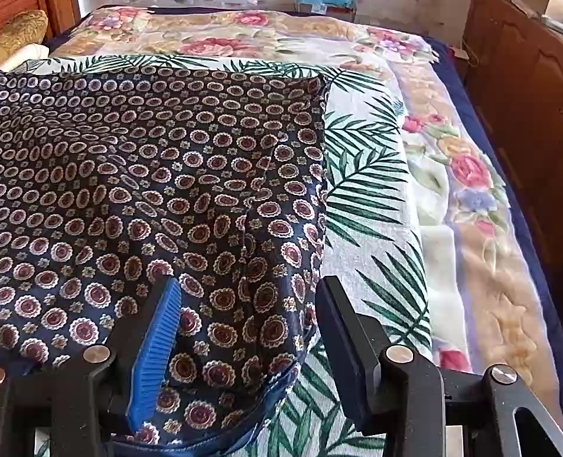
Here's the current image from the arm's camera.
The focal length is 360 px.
- larger camera distance the floral blanket near (457, 157) or the spot at pixel (123, 417): The floral blanket near (457, 157)
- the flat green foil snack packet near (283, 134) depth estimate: Not visible
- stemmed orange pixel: Not in frame
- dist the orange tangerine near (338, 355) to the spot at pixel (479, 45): Not in this picture
- the spot at pixel (116, 344) observed depth: 8.0 centimeters
